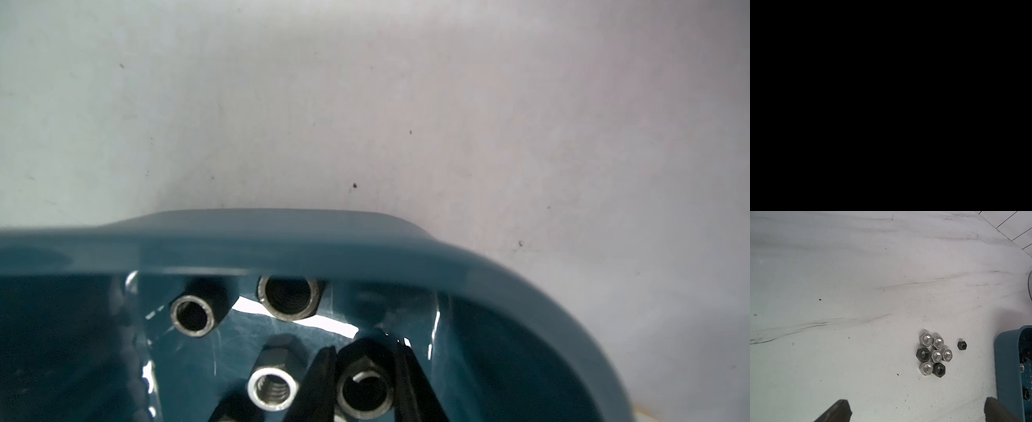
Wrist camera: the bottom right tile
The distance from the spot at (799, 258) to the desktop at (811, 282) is 38 mm.
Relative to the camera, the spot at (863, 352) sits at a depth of 244 mm.
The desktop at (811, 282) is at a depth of 240 mm.
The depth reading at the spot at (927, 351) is 266 mm.
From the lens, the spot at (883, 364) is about 250 mm away.
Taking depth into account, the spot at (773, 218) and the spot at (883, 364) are 262 mm apart.
